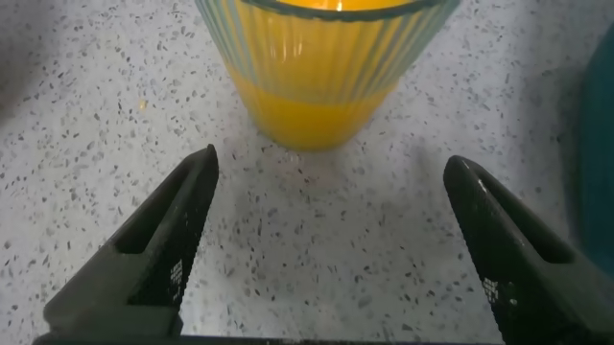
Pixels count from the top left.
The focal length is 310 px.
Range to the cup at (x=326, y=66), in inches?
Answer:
Roughly 3.1 in from the viewpoint.
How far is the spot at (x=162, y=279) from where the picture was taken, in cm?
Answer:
Somewhere near 8.1 cm.
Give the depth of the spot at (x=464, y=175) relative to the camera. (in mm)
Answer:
The depth is 108 mm.
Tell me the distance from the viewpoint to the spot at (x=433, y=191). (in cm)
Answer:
16.6 cm from the camera.
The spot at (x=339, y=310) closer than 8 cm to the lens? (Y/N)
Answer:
N
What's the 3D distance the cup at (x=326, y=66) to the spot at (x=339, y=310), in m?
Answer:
About 0.116 m.
